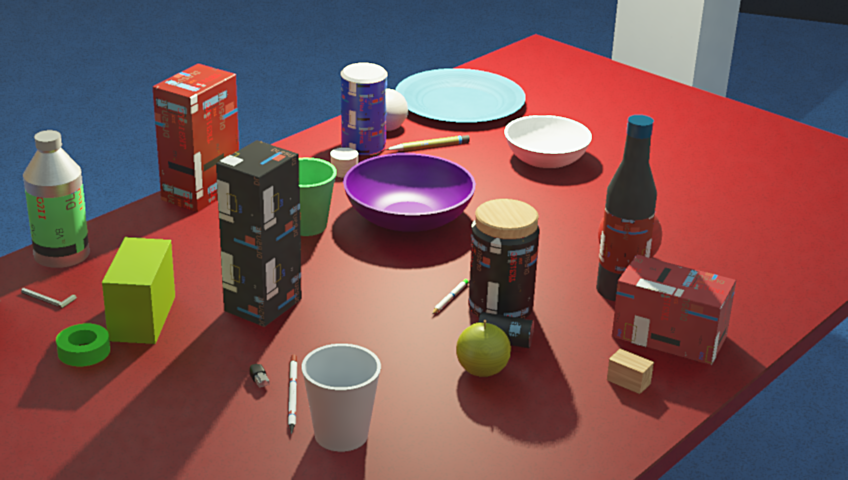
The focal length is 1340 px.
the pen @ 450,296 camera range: 1.62m.
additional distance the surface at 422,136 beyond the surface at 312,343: 0.49m.
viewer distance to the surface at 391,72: 3.90m.
